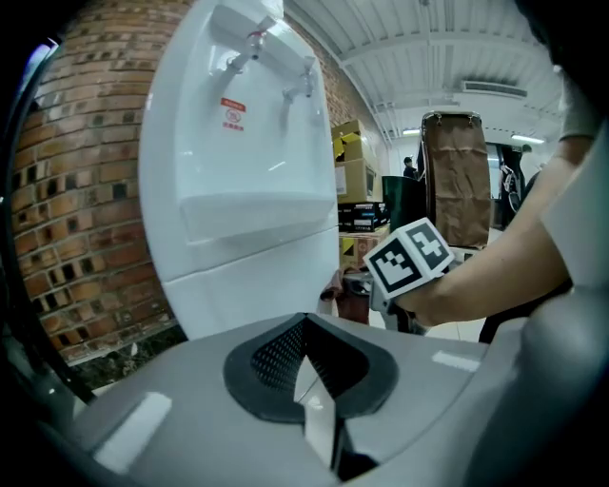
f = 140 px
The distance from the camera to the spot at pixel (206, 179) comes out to one hundred eighteen millimetres.
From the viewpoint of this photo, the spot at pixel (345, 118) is one thousand two hundred fifty-four millimetres away.
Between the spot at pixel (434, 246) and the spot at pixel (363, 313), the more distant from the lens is the spot at pixel (363, 313).
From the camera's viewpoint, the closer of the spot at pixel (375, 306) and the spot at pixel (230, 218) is the spot at pixel (230, 218).
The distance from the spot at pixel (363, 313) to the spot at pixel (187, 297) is two hundred sixty-five millimetres.
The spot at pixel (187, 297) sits ninety millimetres from the camera.
